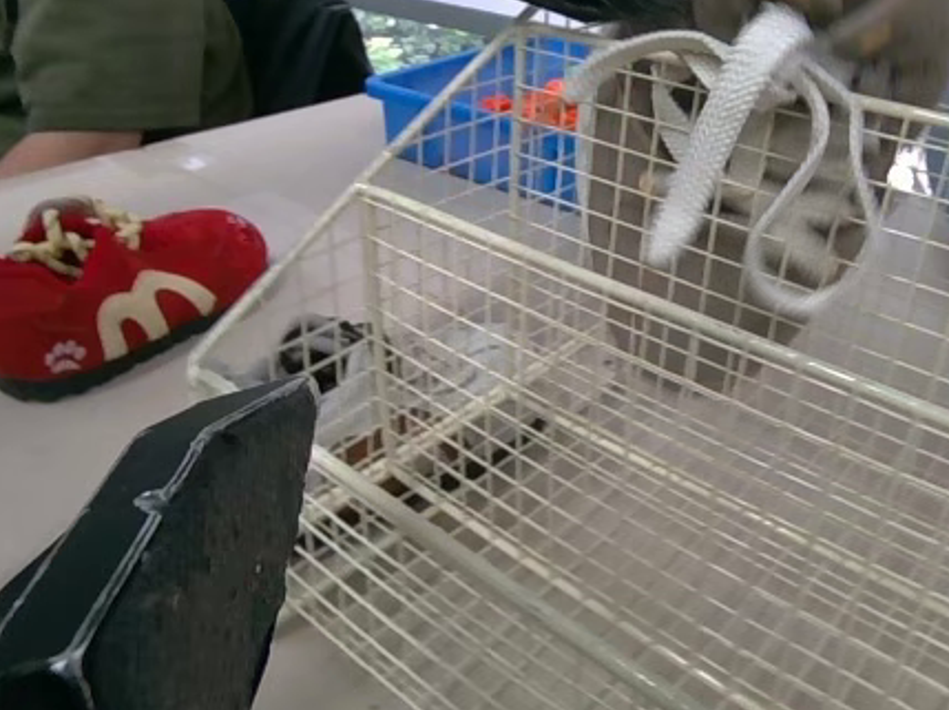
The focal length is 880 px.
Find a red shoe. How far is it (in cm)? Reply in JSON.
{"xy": [98, 290], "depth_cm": 39.0}
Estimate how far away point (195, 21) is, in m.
0.817
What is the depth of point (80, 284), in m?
0.389
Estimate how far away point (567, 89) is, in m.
0.266
